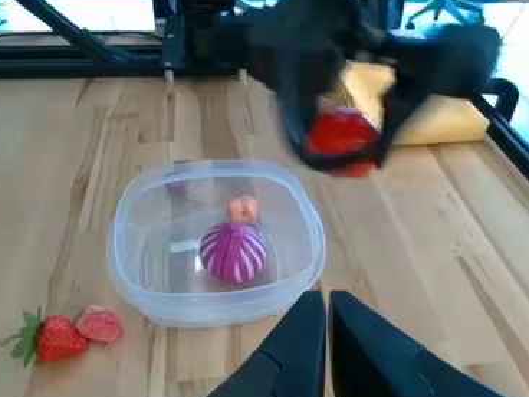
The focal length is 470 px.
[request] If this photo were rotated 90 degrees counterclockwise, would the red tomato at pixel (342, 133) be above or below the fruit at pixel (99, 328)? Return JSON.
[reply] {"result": "above"}
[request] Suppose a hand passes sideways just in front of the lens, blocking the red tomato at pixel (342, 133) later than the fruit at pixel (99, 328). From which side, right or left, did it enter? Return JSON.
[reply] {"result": "left"}
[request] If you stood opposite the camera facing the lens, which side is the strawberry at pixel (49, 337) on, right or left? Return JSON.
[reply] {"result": "right"}
